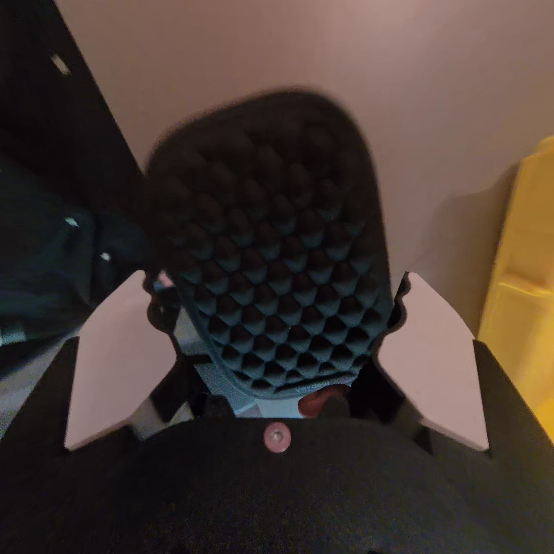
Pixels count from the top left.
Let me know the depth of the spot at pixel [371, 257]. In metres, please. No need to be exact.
0.13 m

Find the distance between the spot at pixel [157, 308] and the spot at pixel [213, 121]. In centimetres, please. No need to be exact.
9 cm

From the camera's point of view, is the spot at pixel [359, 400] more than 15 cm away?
nope

